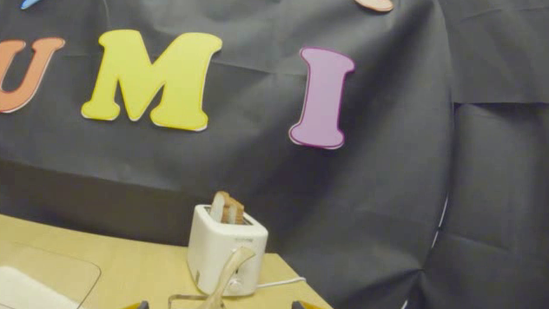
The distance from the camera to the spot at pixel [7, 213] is 21.7 inches.
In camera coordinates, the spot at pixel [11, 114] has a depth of 22.2 inches.
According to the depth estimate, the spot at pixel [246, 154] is 28.9 inches from the camera.
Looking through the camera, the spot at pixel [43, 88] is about 23.6 inches away.
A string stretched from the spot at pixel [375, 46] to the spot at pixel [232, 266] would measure 31.5 inches.
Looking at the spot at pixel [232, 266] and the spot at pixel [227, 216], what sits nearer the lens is the spot at pixel [232, 266].
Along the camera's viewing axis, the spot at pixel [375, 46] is 31.3 inches out.
